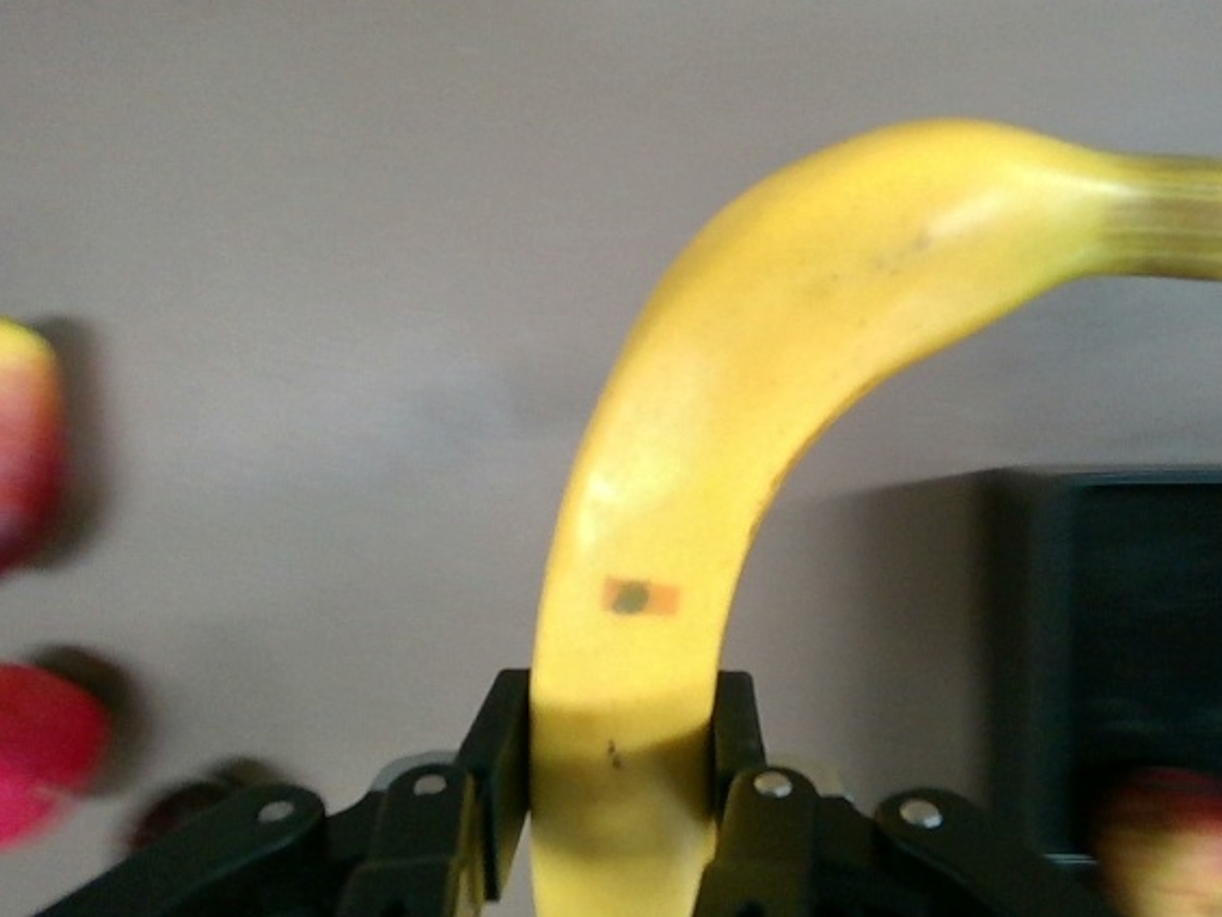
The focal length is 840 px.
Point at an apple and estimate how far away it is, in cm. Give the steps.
Location: (20, 415)
Endpoints: (20, 326), (20, 562)
Size in pixels = 562 - 326 = 236 px
True size ~ 10.5 cm
Depth = focal length * true size / size in pixels = 840 * 10.5 / 236 = 37.4 cm
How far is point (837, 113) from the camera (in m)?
0.362
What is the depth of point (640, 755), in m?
0.134
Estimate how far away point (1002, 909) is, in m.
0.091
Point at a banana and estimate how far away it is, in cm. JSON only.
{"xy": [895, 241], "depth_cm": 12.2}
